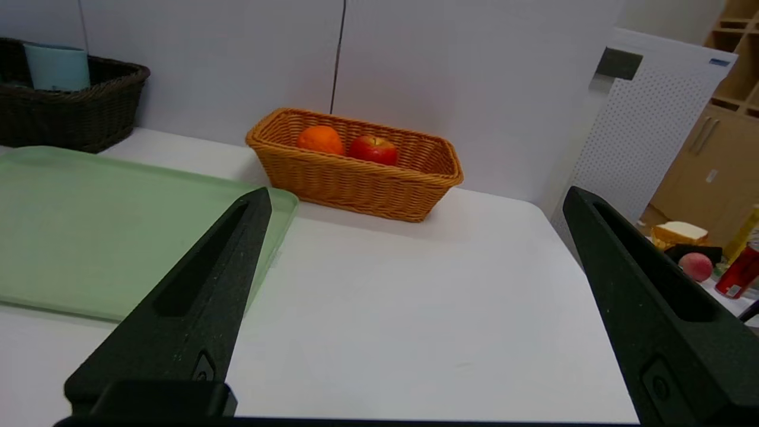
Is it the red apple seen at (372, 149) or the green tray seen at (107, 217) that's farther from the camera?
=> The red apple is further.
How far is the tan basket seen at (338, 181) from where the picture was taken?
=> 51.6 cm or so.
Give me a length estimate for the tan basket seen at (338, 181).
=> It's about 26.3 cm long.
